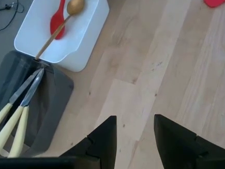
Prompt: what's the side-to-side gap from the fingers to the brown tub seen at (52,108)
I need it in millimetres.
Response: left 138

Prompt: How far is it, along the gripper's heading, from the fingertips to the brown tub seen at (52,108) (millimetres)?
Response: 195

